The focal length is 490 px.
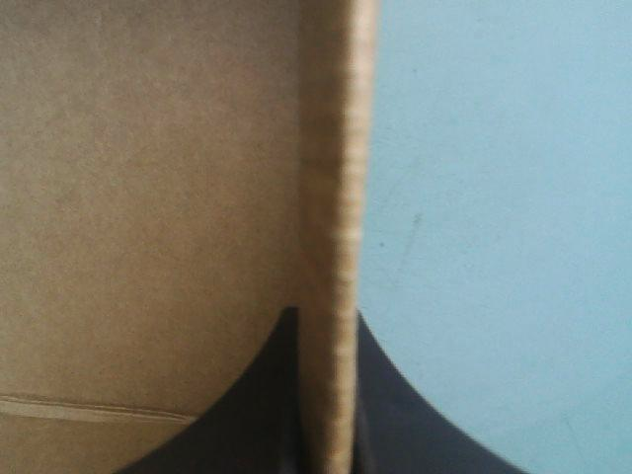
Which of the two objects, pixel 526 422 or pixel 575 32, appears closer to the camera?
pixel 526 422

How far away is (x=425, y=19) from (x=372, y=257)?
244 millimetres

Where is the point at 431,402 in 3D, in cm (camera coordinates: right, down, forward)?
(8.5, 13.8, 36.1)

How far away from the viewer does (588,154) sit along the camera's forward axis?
1.438ft

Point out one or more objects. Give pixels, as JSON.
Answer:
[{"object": "thin wall", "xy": [336, 178]}]

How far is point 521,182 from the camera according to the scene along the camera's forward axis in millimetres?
425

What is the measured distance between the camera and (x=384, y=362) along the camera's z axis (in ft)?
0.297

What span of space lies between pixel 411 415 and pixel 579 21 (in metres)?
0.528

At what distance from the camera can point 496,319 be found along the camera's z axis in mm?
384

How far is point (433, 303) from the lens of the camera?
38.6cm

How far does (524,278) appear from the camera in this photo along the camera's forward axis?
39.7 cm

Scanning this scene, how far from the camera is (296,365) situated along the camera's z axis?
0.091 metres

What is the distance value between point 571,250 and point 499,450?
0.170 metres

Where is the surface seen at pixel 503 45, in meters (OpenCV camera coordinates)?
(0.180, -0.161, 0.470)

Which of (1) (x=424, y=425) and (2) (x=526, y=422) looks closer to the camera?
(1) (x=424, y=425)

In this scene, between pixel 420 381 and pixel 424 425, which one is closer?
pixel 424 425

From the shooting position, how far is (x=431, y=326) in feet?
1.245

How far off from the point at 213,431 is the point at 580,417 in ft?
1.251
